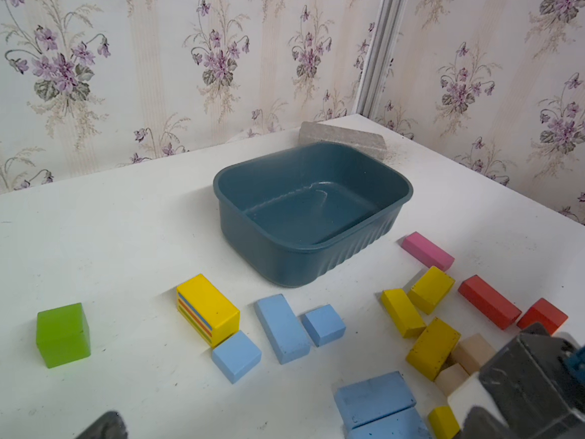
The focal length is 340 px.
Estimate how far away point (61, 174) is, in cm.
46.5
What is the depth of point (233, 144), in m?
0.608
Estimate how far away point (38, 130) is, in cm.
42.3
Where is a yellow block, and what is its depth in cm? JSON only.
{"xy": [206, 308], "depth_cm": 29.4}
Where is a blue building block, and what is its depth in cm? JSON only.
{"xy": [289, 341], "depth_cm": 29.9}
